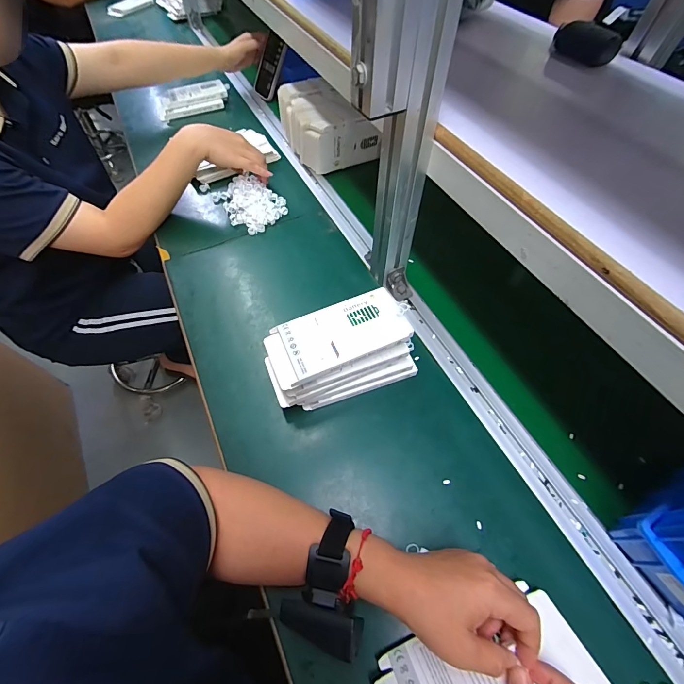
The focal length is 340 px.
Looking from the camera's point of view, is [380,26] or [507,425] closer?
[380,26]

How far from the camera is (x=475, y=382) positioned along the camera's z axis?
45.8 cm

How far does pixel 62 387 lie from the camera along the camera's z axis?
113.8 centimetres

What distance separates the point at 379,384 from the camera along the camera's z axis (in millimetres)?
444

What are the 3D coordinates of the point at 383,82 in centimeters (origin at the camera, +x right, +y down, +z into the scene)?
(3.5, -22.3, 29.4)

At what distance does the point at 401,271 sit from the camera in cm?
51.4

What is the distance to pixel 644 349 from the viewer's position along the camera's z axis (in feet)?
0.836

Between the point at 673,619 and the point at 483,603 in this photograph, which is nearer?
the point at 483,603

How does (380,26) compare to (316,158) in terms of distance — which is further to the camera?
(316,158)

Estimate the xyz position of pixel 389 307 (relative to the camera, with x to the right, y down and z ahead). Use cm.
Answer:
(5.5, -4.2, 40.9)

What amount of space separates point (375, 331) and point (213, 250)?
1.146 ft

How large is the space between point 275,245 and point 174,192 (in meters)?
0.196

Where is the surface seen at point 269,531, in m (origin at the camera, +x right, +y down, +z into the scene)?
(-0.065, 0.168, 0.307)

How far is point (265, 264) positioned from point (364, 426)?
0.305 meters

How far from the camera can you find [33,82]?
57.8 cm

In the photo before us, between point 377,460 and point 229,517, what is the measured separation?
175 millimetres

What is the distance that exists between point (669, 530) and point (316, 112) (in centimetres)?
74.7

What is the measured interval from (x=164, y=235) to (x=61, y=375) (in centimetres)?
91.3

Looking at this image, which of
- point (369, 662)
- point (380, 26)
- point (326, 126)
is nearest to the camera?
point (380, 26)

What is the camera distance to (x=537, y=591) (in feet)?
1.063

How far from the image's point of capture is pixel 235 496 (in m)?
0.319

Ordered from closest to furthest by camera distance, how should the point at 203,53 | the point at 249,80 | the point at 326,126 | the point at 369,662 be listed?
the point at 369,662 < the point at 326,126 < the point at 203,53 < the point at 249,80

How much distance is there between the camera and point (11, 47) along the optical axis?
48.5 centimetres
